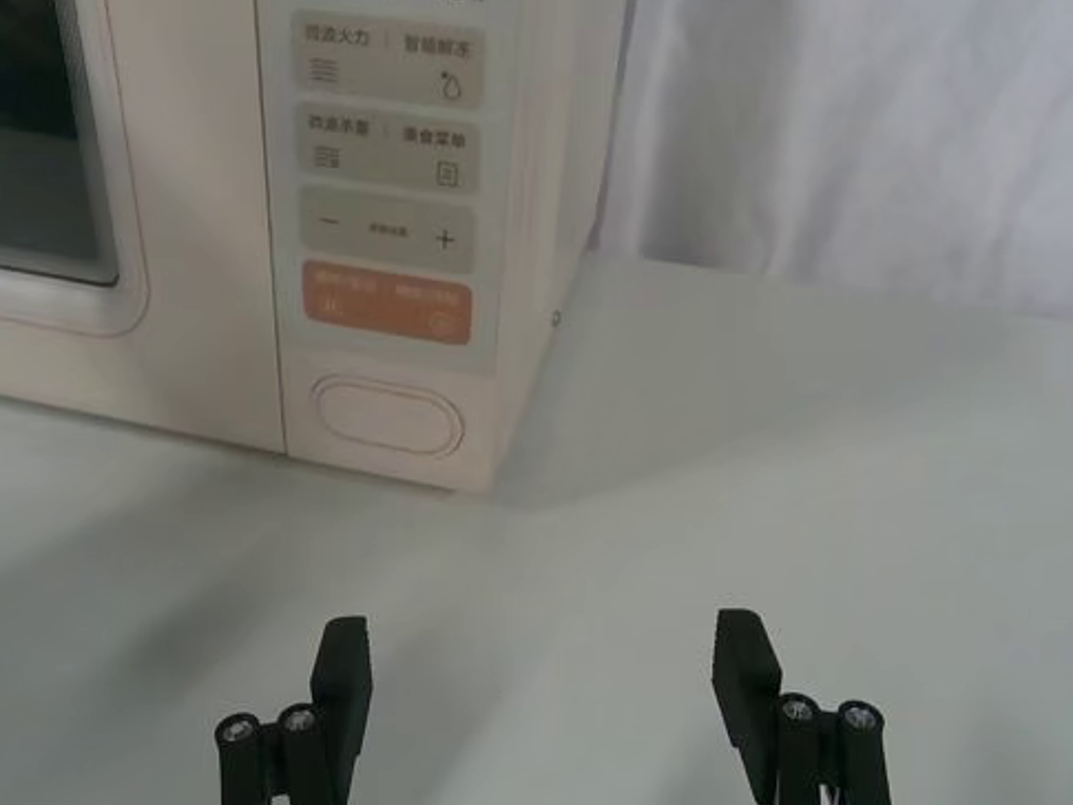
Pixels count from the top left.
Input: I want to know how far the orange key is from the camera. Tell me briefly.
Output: The scene depth at the orange key is 291 millimeters.
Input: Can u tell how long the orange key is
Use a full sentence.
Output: The maximum extent of the orange key is roughly 58 millimeters.
